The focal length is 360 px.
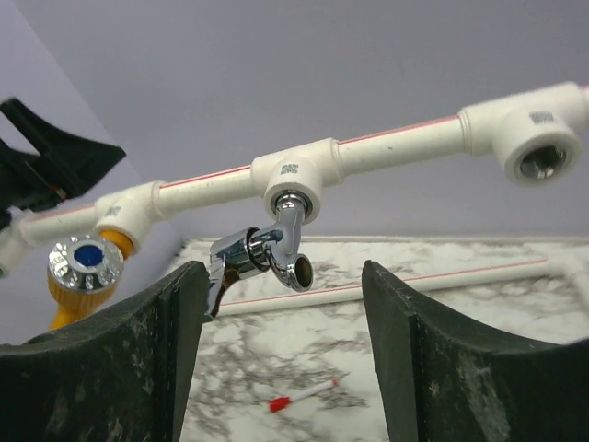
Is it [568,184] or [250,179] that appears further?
[568,184]

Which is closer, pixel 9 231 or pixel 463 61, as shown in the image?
pixel 9 231

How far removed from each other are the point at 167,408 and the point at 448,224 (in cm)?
64.2

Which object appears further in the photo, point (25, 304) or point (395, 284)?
point (25, 304)

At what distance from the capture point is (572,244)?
1.904 feet

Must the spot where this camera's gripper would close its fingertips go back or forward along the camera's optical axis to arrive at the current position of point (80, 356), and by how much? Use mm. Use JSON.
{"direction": "back", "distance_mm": 85}

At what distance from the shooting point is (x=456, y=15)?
44.6cm

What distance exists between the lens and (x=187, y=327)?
0.403 feet

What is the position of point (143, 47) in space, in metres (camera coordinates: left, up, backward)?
(0.274, 0.313, -0.634)

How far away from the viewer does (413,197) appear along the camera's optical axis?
648 mm

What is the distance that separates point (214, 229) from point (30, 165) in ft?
1.949

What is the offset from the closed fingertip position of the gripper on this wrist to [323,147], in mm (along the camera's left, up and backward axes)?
(-24, 71, -97)

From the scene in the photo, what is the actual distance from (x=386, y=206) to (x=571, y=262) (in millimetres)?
299

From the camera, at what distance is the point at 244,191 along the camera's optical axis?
27.1 centimetres

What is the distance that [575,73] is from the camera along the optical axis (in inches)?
17.54

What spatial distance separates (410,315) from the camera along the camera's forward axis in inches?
3.47

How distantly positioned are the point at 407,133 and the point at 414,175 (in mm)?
404

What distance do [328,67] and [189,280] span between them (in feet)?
1.639

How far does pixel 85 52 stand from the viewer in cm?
68.4

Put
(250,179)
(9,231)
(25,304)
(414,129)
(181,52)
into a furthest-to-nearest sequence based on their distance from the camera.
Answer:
(25,304) > (181,52) > (9,231) > (250,179) > (414,129)

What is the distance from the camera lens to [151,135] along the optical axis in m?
0.777

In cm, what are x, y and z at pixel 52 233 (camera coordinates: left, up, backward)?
(21.6, -0.9, -31.6)

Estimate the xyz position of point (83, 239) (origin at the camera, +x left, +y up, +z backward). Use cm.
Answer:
(12.3, -0.9, -20.6)

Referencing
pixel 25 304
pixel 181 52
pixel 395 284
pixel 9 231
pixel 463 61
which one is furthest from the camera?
pixel 25 304

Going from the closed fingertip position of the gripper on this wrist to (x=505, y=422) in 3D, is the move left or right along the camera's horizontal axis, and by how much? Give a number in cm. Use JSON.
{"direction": "right", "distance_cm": 3.6}

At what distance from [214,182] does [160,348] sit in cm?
19.1

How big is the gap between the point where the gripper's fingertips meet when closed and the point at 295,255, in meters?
0.040
